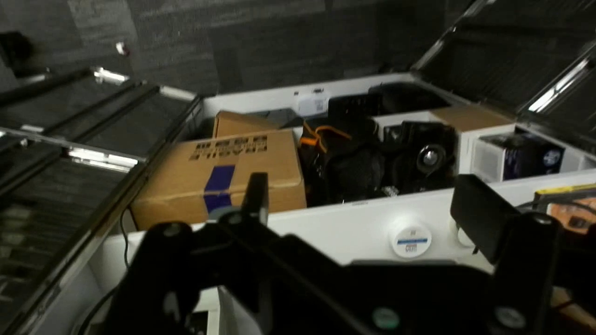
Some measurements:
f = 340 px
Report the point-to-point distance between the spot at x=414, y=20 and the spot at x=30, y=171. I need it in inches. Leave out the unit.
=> 54.9
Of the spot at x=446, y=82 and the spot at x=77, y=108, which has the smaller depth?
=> spot at x=77, y=108
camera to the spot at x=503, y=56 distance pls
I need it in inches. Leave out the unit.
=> 37.4
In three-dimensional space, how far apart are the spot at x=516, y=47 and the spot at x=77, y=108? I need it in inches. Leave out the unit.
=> 47.5
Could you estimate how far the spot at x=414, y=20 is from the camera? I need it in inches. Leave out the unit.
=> 55.8
